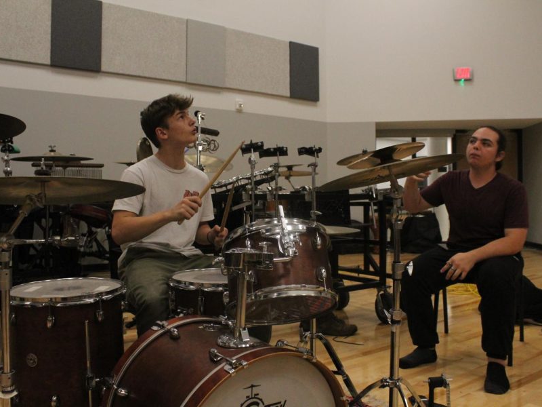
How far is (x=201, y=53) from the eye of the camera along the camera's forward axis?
647 cm

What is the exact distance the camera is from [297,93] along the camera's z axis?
24.3 feet

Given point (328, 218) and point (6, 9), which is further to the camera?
point (6, 9)

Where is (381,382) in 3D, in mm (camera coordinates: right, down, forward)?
(425, 686, 1822)

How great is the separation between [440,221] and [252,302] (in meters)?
7.63

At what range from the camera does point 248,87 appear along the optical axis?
6904mm

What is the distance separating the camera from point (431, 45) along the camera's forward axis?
7.87m

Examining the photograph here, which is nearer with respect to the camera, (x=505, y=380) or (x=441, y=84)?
(x=505, y=380)

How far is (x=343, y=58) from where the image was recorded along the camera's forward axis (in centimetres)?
778

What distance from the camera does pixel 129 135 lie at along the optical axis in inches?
232

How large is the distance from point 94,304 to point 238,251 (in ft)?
2.14

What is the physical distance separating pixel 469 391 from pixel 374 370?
48 cm

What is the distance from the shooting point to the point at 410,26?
7.84 meters

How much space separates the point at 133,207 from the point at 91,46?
4.20 metres

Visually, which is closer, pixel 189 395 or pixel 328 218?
pixel 189 395

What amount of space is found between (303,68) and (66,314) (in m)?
6.44

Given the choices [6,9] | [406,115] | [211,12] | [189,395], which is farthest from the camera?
[406,115]

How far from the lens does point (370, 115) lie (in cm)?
783

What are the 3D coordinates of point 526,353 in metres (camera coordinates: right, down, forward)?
(1.52, 0.89, 2.83)

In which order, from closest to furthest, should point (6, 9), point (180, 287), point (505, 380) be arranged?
point (180, 287)
point (505, 380)
point (6, 9)

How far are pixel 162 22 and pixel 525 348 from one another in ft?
18.0

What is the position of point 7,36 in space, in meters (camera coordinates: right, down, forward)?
(-2.86, -1.81, 5.13)

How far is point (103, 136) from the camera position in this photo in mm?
5720
